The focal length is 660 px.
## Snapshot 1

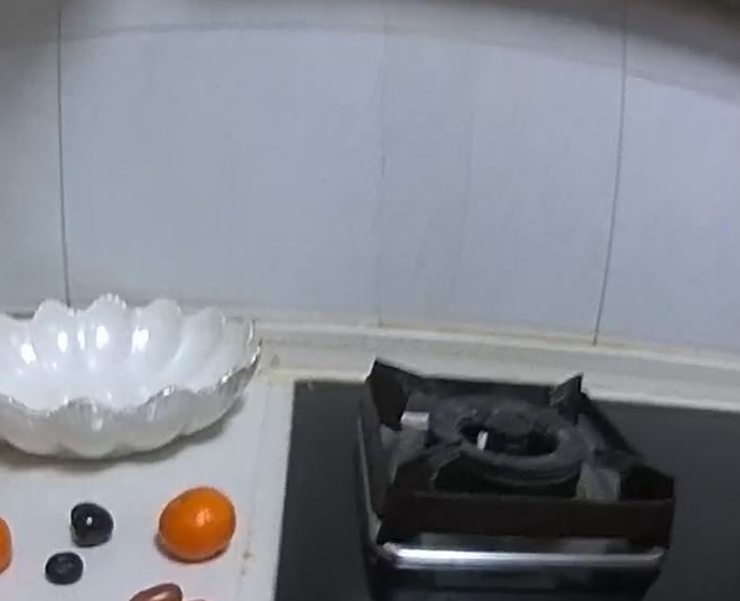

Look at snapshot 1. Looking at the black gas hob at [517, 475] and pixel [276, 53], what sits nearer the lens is the black gas hob at [517, 475].
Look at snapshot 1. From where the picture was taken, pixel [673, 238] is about 0.713 m away.
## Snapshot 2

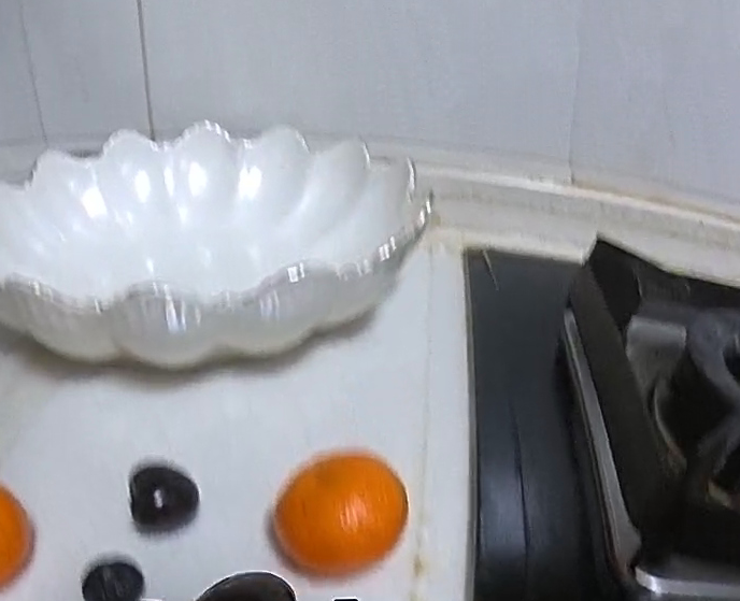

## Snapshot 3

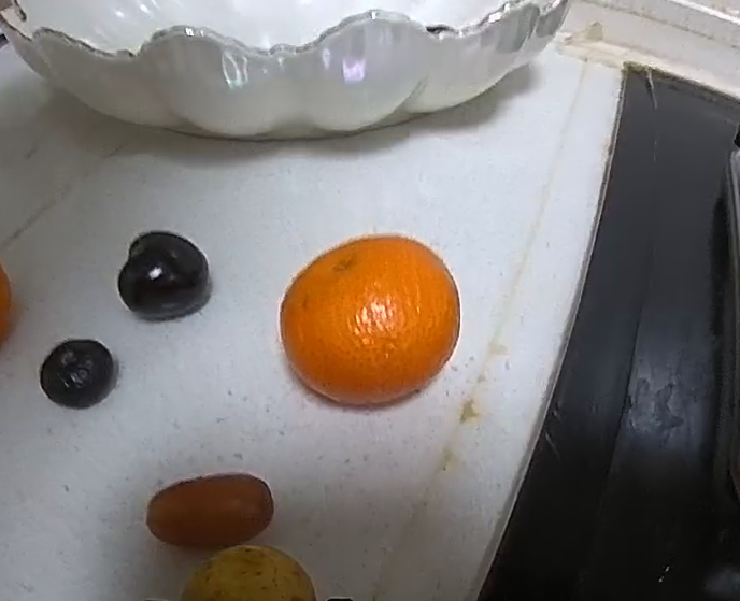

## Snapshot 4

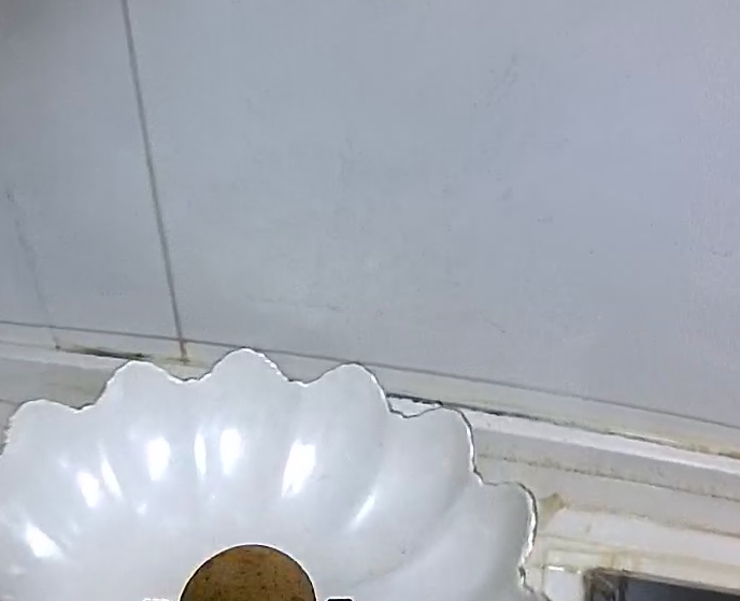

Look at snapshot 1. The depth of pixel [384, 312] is 0.712 m.
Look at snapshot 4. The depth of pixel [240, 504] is 0.332 m.
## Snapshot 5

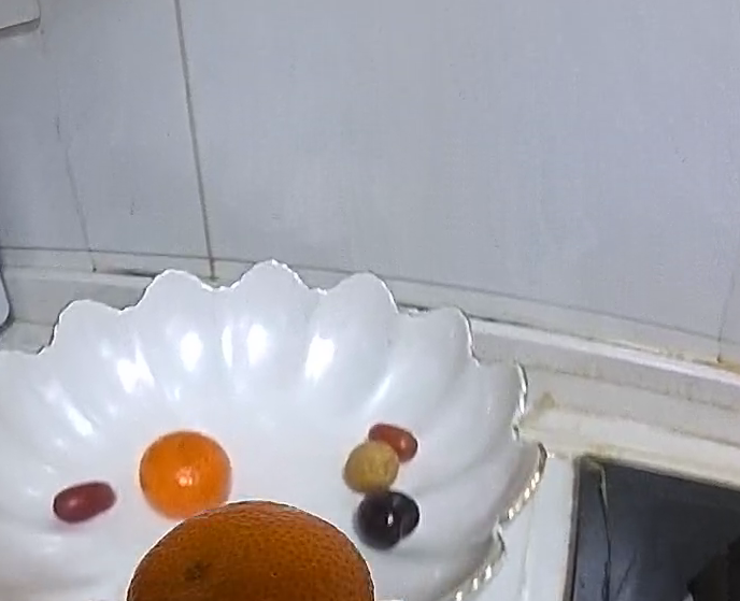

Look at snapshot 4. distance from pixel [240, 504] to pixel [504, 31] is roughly 0.268 m
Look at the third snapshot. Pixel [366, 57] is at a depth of 0.218 m.
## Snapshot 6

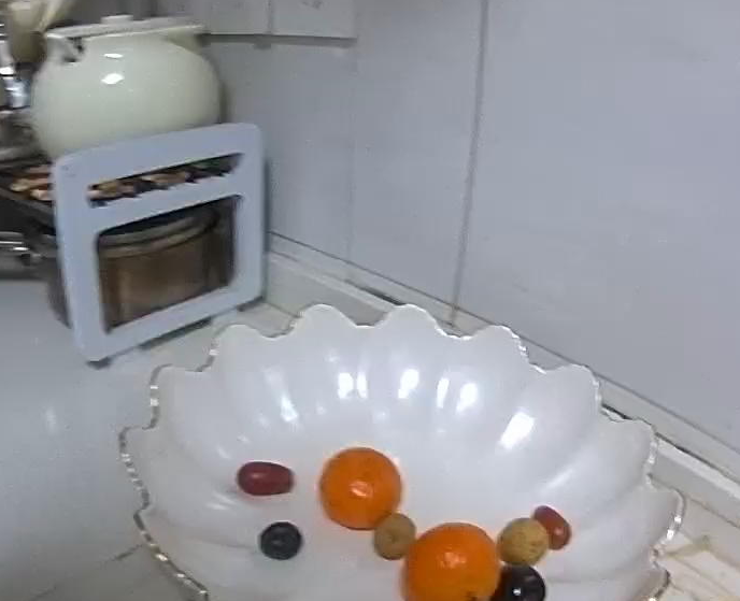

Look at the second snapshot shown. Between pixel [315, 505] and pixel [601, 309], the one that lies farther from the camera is pixel [601, 309].
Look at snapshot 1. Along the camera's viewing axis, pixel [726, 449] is 0.595 m out.
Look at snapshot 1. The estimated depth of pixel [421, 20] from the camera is 0.638 m.
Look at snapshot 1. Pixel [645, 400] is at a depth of 0.708 m.
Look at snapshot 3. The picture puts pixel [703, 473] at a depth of 0.158 m.
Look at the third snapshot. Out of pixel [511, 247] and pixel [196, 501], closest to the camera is pixel [196, 501].
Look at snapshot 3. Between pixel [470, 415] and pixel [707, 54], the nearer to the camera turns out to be pixel [470, 415].
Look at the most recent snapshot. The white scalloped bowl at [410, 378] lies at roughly 0.432 m from the camera.
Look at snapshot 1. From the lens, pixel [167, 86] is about 0.635 m away.
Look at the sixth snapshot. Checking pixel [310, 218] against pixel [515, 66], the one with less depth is pixel [515, 66].
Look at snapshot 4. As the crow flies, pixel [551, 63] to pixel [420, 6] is 0.061 m.
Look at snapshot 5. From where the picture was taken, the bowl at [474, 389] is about 0.337 m away.
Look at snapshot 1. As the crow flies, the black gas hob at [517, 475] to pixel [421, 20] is 0.456 m.
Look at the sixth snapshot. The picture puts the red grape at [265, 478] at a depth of 0.354 m.
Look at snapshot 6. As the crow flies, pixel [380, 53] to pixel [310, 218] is 0.163 m.
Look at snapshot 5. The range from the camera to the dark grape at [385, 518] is 0.285 m.
